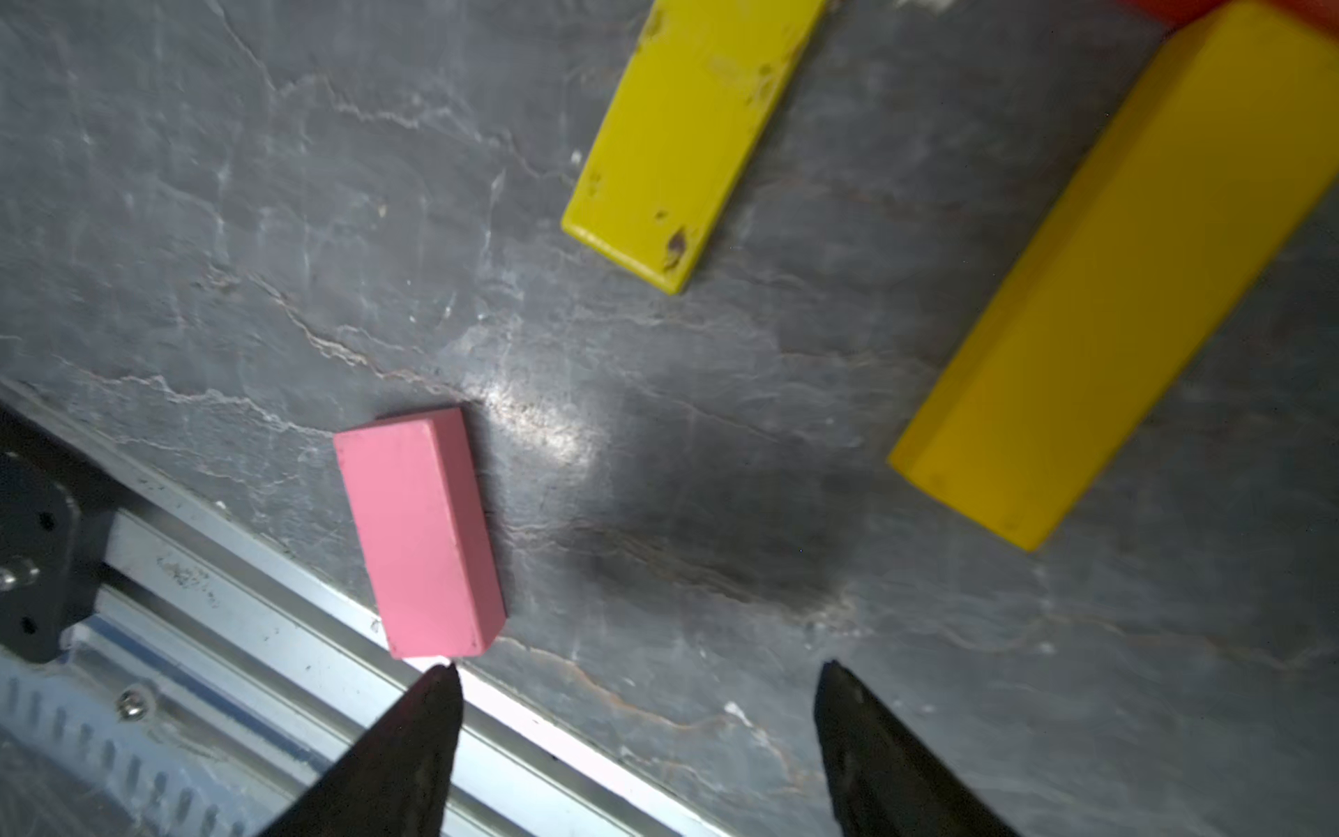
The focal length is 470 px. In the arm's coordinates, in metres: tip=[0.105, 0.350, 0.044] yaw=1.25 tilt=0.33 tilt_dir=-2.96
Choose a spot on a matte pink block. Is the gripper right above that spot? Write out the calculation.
Matte pink block: at (406, 463)
Spot straight below the gripper: (674, 595)
Error right in the image: about -0.065 m
Error up in the image: about 0.035 m
Image right, in the arm's axes = (cos(yaw), sin(yaw)) = (cos(1.25), sin(1.25)) = (0.315, 0.949)
Image up, in the arm's axes = (-sin(yaw), cos(yaw)) = (-0.949, 0.315)
Move = error right * image right + error up * image up = -0.065 * (0.315, 0.949) + 0.035 * (-0.949, 0.315) = (-0.054, -0.051) m
Target = tip + move = (0.105, 0.350) + (-0.054, -0.051) = (0.051, 0.299) m
Distance to move = sqrt((-0.054)^2 + (-0.051)^2) = 0.074 m
Lined up (within 0.02 m)? 0.074 >= 0.02, so no
